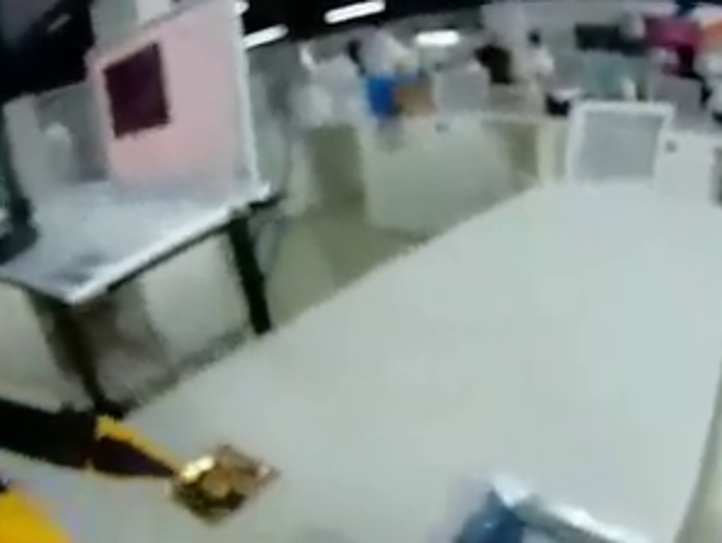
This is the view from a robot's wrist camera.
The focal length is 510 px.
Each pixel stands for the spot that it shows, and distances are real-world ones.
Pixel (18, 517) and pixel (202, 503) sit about 20.3 centimetres from each other.
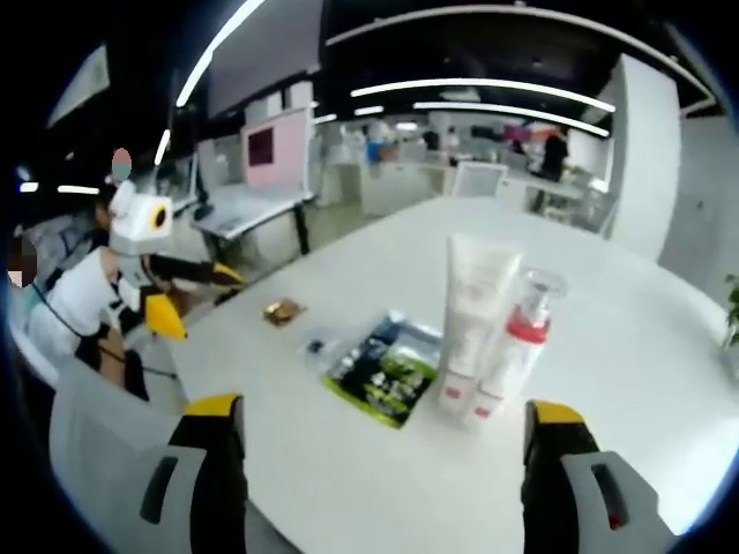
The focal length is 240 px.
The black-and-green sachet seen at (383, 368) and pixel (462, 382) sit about 12.3 centimetres from each other.
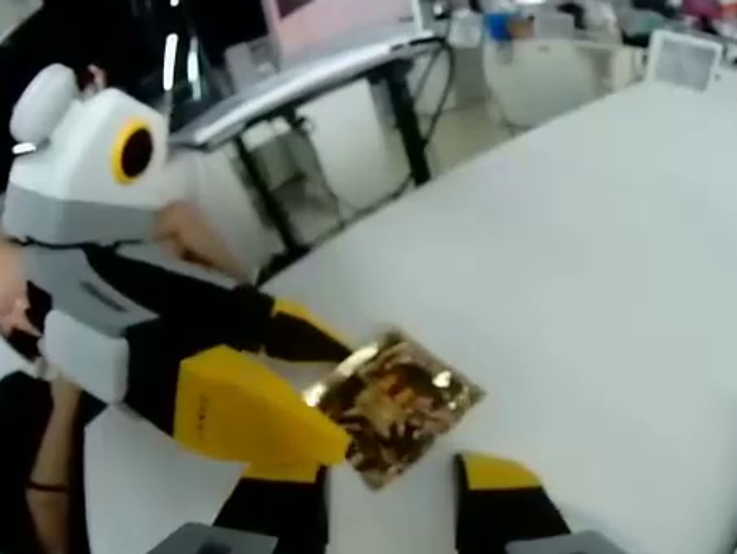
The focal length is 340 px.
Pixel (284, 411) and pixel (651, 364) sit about 15.0 centimetres from each other.
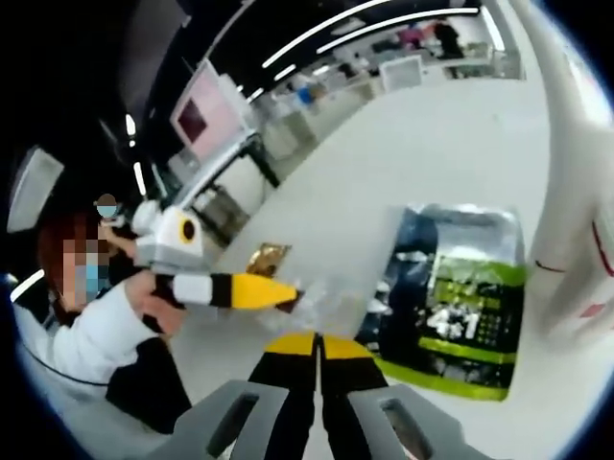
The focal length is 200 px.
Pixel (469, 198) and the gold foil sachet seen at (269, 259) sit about 24.7 centimetres from each other.
